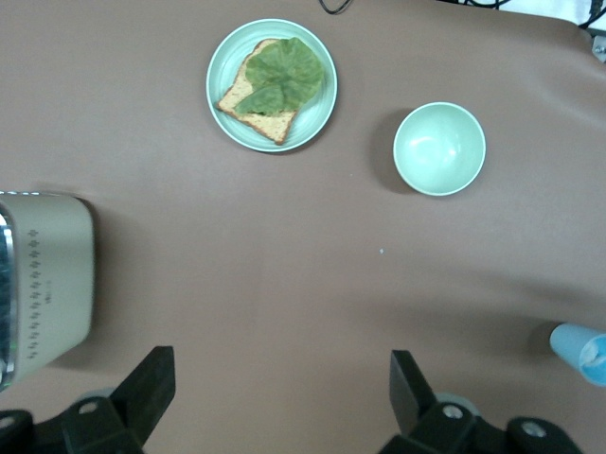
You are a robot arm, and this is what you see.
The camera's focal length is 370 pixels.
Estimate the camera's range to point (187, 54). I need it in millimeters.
Roughly 574 mm.
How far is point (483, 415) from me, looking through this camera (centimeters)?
Its depth is about 61.9 cm.
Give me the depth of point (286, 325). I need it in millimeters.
Estimated at 609 mm.
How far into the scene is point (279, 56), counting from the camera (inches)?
The camera is 21.5 in from point (279, 56).
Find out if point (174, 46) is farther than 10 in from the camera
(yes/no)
Yes.
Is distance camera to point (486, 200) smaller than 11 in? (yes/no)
No.
